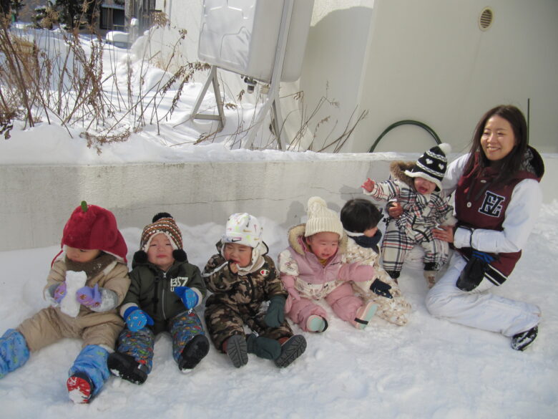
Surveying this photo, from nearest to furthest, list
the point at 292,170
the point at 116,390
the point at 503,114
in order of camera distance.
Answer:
1. the point at 116,390
2. the point at 503,114
3. the point at 292,170

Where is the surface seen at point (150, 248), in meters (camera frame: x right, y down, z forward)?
(-0.66, 0.20, 2.38)

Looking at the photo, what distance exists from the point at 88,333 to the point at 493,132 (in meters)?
2.39

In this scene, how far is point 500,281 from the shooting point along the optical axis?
271 cm

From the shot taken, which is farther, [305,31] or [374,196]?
[305,31]

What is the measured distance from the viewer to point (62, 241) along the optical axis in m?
2.19

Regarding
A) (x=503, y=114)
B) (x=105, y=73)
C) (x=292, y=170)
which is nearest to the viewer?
(x=503, y=114)

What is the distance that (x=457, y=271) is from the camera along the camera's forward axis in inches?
111

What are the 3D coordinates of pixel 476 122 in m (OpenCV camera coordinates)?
(2.08, -0.92, 4.92)

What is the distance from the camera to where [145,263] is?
2.36 metres

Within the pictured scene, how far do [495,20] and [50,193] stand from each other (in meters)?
4.34

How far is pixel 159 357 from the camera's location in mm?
2160

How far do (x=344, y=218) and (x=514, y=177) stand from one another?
0.98 metres

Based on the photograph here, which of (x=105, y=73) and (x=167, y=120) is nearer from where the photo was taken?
(x=167, y=120)

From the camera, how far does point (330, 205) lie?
11.0 feet

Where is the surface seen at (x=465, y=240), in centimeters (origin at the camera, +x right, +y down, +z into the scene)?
(110, 18, 276)

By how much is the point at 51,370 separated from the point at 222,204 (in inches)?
55.1

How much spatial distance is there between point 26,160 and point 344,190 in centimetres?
204

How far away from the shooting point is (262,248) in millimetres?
2518

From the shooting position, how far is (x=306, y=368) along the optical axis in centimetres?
219

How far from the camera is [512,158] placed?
265 centimetres

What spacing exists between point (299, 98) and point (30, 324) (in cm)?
352

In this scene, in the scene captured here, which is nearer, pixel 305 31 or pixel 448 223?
pixel 448 223
